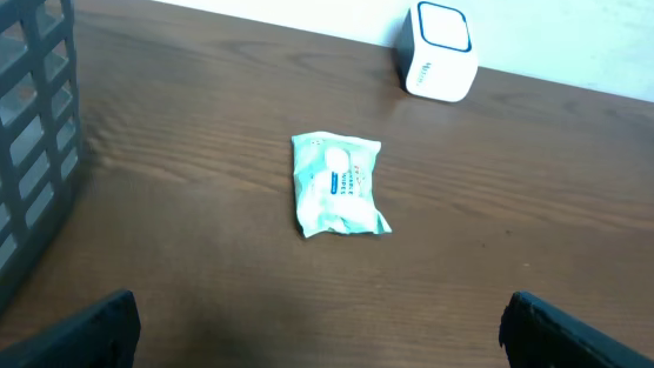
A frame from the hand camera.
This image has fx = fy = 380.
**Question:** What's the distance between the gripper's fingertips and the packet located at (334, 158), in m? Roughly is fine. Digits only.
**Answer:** 0.23

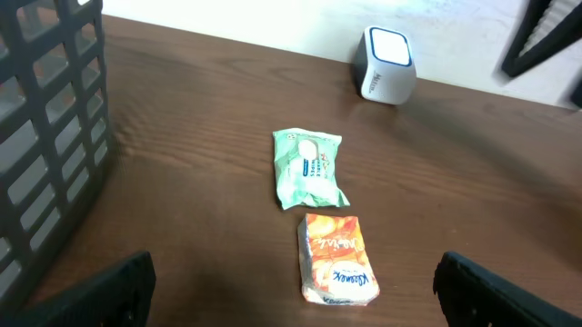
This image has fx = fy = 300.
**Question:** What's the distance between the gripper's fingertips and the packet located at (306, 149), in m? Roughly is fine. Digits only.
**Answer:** 0.23

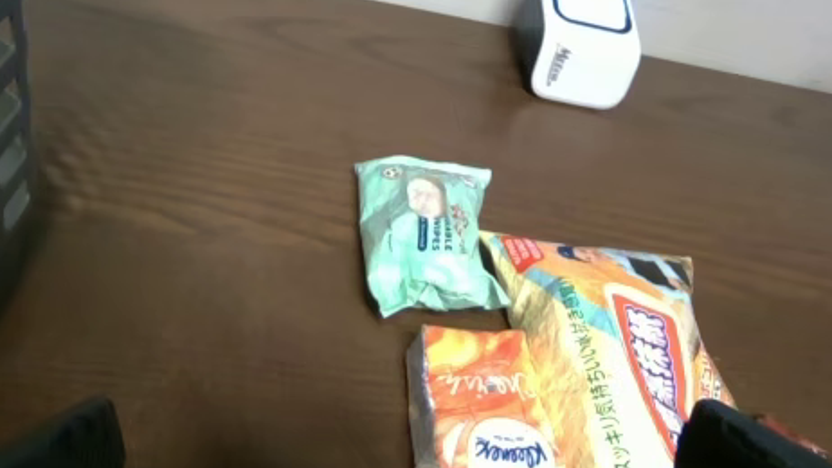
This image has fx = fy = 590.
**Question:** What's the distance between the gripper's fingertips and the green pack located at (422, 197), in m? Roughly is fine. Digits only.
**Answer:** 0.23

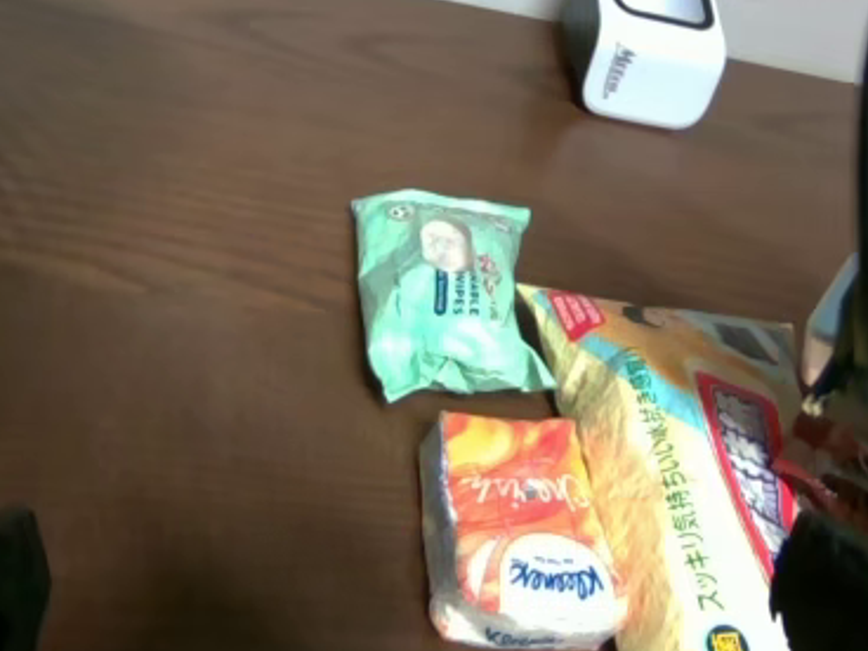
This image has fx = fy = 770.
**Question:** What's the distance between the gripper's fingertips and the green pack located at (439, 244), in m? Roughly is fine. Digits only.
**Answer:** 0.23

